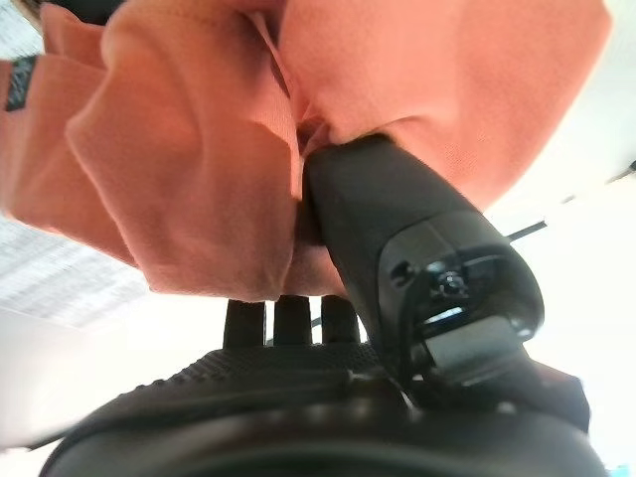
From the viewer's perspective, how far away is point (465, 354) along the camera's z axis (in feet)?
0.158

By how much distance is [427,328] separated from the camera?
5.0 centimetres

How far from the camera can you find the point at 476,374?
0.155ft

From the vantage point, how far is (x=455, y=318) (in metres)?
0.050

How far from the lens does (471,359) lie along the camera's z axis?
4.8 centimetres

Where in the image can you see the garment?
(178, 148)

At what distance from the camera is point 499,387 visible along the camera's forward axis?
0.047 meters

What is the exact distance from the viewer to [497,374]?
47 millimetres

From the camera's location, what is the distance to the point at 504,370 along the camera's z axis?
0.047 meters
